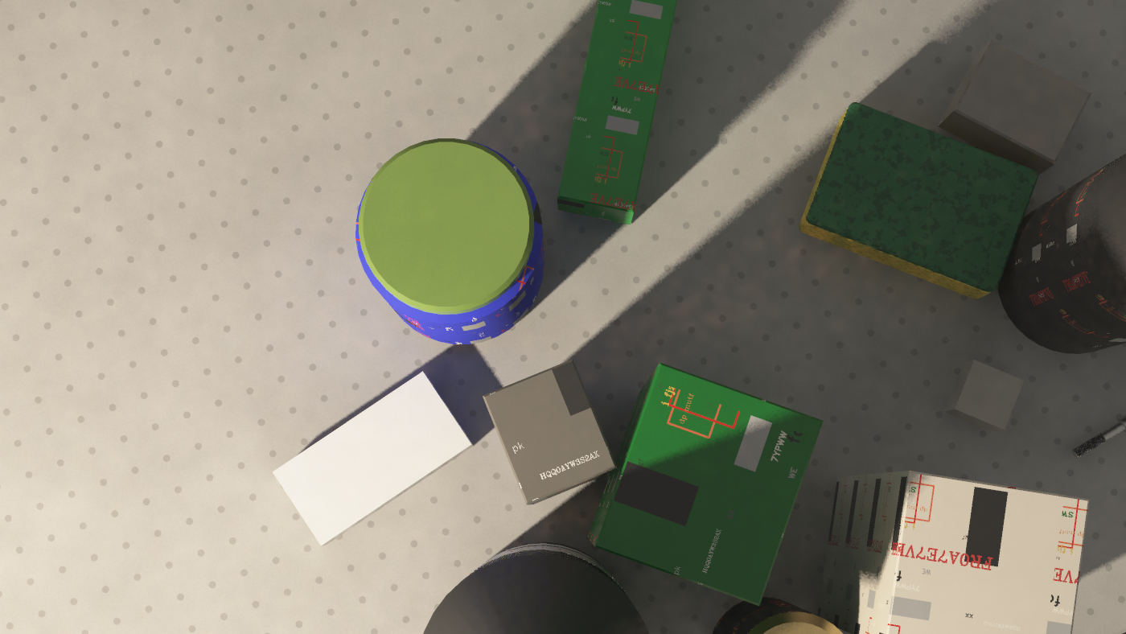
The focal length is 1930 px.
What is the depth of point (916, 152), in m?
0.919
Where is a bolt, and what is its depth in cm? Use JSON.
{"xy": [1101, 438], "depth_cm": 93.7}
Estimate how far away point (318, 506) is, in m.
0.917
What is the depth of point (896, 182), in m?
0.917
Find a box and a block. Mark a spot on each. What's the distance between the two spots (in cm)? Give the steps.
Box: at (549, 432), depth ≈ 74.4 cm
Block: at (372, 459), depth ≈ 91.9 cm
Offset in the image plane ≈ 8.8 cm
Depth offset = 91.9 − 74.4 = 17.5 cm
Straight-line distance = √(offset in the image plane² + depth offset²) = √(8.8² + 17.5²) = 19.6 cm
